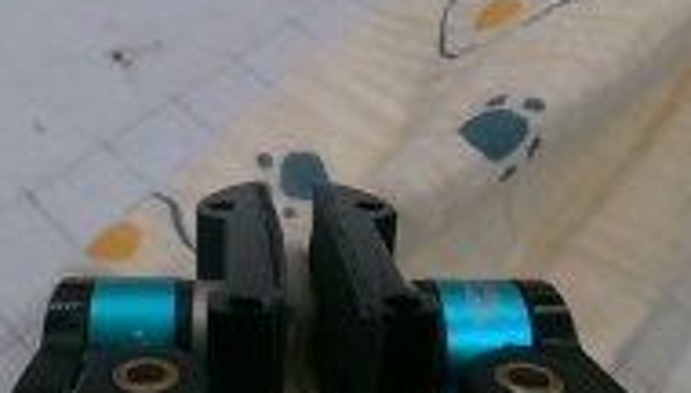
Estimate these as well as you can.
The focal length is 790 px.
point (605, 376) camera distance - 7.9 centimeters.
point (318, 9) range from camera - 20.0 centimeters.
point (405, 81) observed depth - 17.9 centimeters.
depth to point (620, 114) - 17.7 centimeters.
